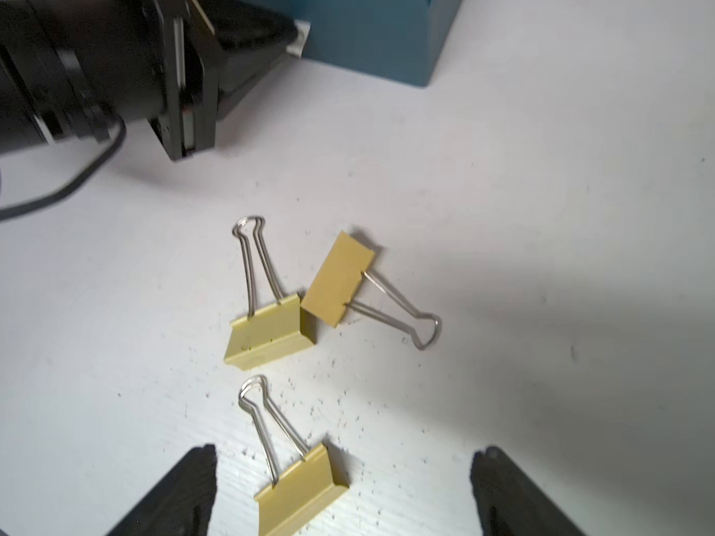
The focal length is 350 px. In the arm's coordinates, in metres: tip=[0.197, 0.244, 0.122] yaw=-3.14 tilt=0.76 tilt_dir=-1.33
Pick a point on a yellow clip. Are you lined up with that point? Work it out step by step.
Yellow clip: at (300, 493)
Where the gripper would land, going straight down: (385, 414)
Gap right in the picture ≈ -0.047 m
Gap up in the picture ≈ -0.038 m
Picture right, in the arm's axes = (cos(yaw), sin(yaw)) = (cos(-3.14), sin(-3.14)) = (-1.000, -0.002)
Picture up, in the arm's axes = (-sin(yaw), cos(yaw)) = (0.002, -1.000)
Move = gap right × picture right + gap up × picture up = -0.047 × (-1.000, -0.002) + (-0.038) × (0.002, -1.000) = (0.047, 0.038) m
New position = tip + move = (0.197, 0.244) + (0.047, 0.038) = (0.244, 0.282) m
Length of the move = √(0.047² + 0.038²) = 0.060 m
Lined up (within 0.02 m)? 0.060 ≥ 0.02, so no
